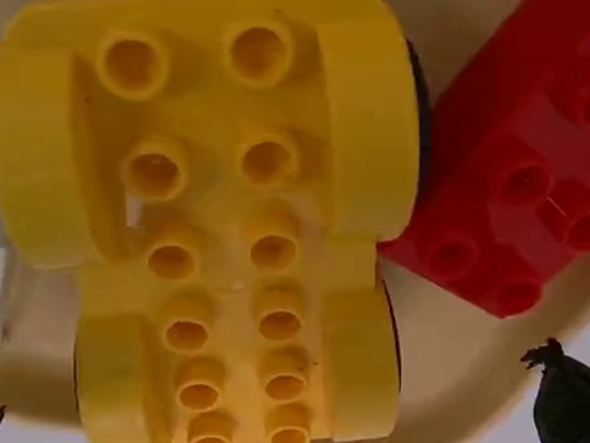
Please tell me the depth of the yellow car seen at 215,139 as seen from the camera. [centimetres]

~7.7 cm

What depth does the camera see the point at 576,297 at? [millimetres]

~123 mm

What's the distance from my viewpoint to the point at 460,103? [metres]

~0.096 m

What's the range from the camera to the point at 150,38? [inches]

~2.6 in

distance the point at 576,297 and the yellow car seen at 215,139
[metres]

~0.088 m

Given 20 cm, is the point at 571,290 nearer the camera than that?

yep

